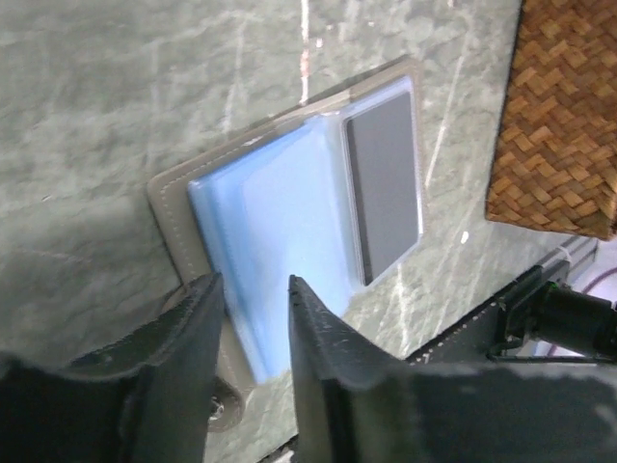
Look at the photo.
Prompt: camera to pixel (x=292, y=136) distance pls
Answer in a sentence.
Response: The depth is 16.3 cm.

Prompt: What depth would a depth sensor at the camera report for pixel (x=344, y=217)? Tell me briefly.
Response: Roughly 19.4 cm.

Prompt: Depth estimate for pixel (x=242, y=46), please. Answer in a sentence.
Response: I'd say 14.7 cm.

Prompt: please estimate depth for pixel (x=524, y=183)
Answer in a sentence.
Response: Its depth is about 31.2 cm.

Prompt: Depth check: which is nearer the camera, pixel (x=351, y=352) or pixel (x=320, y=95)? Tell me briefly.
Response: Should be pixel (x=351, y=352).

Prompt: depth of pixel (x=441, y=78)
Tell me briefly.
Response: Around 24.9 cm.

